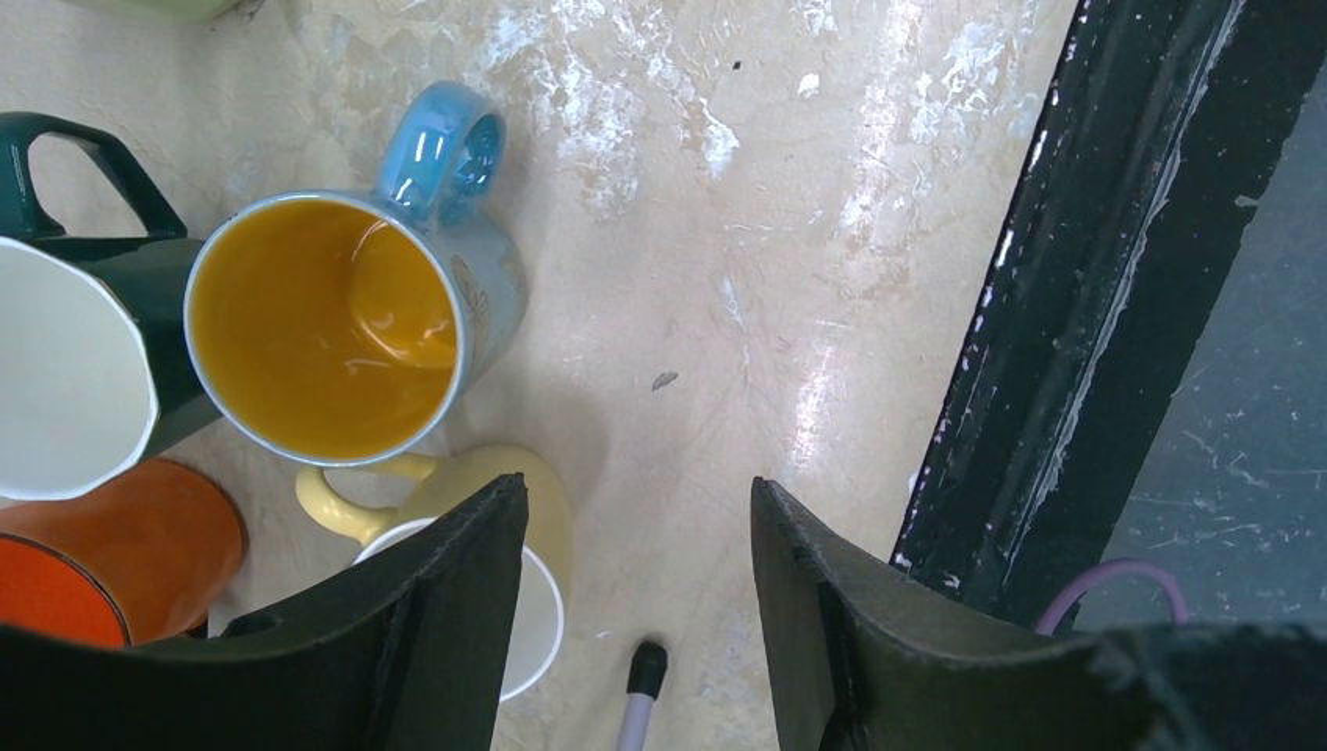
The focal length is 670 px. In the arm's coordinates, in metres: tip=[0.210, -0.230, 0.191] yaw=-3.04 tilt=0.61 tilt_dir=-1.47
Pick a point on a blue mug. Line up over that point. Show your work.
Blue mug: pixel (357, 288)
Where the gripper would land: (653, 345)
Gap right in the image: about -0.132 m
Gap up in the image: about 0.028 m
Image right, in the arm's axes = (cos(yaw), sin(yaw)) = (cos(-3.04), sin(-3.04)) = (-0.995, -0.101)
Image up, in the arm's axes = (-sin(yaw), cos(yaw)) = (0.101, -0.995)
Move = gap right * image right + gap up * image up = -0.132 * (-0.995, -0.101) + 0.028 * (0.101, -0.995) = (0.134, -0.015) m
New position = tip + move = (0.210, -0.230) + (0.134, -0.015) = (0.344, -0.245) m
Distance to move = sqrt(0.134^2 + (-0.015)^2) = 0.135 m
Lined up to begin with (within 0.02 m)? 0.135 >= 0.02, so no
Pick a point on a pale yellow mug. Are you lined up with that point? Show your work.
Pale yellow mug: pixel (454, 476)
Where the gripper would land: (653, 345)
Gap right in the image: about -0.080 m
Gap up in the image: about -0.044 m
Image right, in the arm's axes = (cos(yaw), sin(yaw)) = (cos(-3.04), sin(-3.04)) = (-0.995, -0.101)
Image up, in the arm's axes = (-sin(yaw), cos(yaw)) = (0.101, -0.995)
Move = gap right * image right + gap up * image up = -0.080 * (-0.995, -0.101) + (-0.044) * (0.101, -0.995) = (0.075, 0.052) m
New position = tip + move = (0.210, -0.230) + (0.075, 0.052) = (0.285, -0.178) m
Distance to move = sqrt(0.075^2 + 0.052^2) = 0.091 m
Lined up (within 0.02 m)? 0.091 >= 0.02, so no
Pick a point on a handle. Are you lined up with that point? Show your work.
Handle: pixel (39, 227)
Where the gripper would land: (653, 345)
Gap right in the image: about -0.189 m
Gap up in the image: about 0.054 m
Image right, in the arm's axes = (cos(yaw), sin(yaw)) = (cos(-3.04), sin(-3.04)) = (-0.995, -0.101)
Image up, in the arm's axes = (-sin(yaw), cos(yaw)) = (0.101, -0.995)
Move = gap right * image right + gap up * image up = -0.189 * (-0.995, -0.101) + 0.054 * (0.101, -0.995) = (0.194, -0.035) m
New position = tip + move = (0.210, -0.230) + (0.194, -0.035) = (0.404, -0.265) m
Distance to move = sqrt(0.194^2 + (-0.035)^2) = 0.197 m
Lined up (within 0.02 m)? 0.197 >= 0.02, so no
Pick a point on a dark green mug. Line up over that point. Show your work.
Dark green mug: pixel (104, 399)
Where the gripper would land: (653, 345)
Gap right in the image: about -0.171 m
Gap up in the image: about 0.002 m
Image right, in the arm's axes = (cos(yaw), sin(yaw)) = (cos(-3.04), sin(-3.04)) = (-0.995, -0.101)
Image up, in the arm's axes = (-sin(yaw), cos(yaw)) = (0.101, -0.995)
Move = gap right * image right + gap up * image up = -0.171 * (-0.995, -0.101) + 0.002 * (0.101, -0.995) = (0.170, 0.015) m
New position = tip + move = (0.210, -0.230) + (0.170, 0.015) = (0.380, -0.215) m
Distance to move = sqrt(0.170^2 + 0.015^2) = 0.171 m
Lined up to begin with (within 0.02 m)? 0.171 >= 0.02, so no
